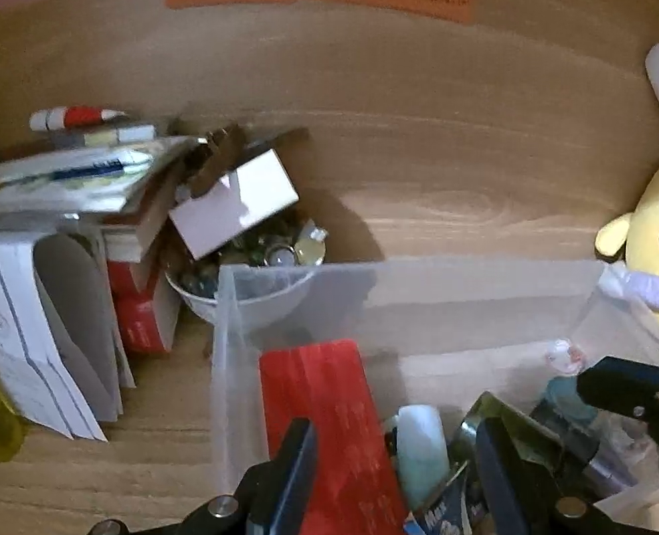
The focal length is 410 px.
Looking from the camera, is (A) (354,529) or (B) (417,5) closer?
(A) (354,529)

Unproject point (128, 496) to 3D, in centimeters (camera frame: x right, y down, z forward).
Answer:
(-11.4, 11.6, 17.7)

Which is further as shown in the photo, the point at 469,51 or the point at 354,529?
the point at 469,51

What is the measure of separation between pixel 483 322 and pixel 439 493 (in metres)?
0.136

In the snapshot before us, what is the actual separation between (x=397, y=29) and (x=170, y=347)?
26.0 cm

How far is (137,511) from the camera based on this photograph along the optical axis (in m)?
0.171

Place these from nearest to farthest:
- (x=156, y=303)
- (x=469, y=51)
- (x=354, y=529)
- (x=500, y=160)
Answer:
(x=354, y=529), (x=156, y=303), (x=469, y=51), (x=500, y=160)

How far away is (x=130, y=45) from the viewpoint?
23.2 centimetres

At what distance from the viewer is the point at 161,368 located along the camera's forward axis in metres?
0.253

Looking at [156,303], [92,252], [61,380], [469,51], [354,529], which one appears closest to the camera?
[354,529]

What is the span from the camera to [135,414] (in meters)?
0.222

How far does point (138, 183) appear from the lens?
0.557ft

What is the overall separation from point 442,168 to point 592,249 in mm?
197

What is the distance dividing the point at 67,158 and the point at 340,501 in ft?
0.703

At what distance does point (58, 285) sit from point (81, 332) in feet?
0.114

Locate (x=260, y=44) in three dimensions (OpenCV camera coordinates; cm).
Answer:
(-5.1, -15.1, 24.8)

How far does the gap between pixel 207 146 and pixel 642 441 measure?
0.329 metres

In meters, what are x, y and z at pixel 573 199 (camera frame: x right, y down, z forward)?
(0.223, -0.071, 0.334)

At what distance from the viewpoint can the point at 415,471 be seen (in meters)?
0.166

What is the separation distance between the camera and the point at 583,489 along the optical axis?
0.160 m

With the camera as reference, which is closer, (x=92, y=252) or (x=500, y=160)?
(x=92, y=252)

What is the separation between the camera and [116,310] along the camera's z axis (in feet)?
0.731

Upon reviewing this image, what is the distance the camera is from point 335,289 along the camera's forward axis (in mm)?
225
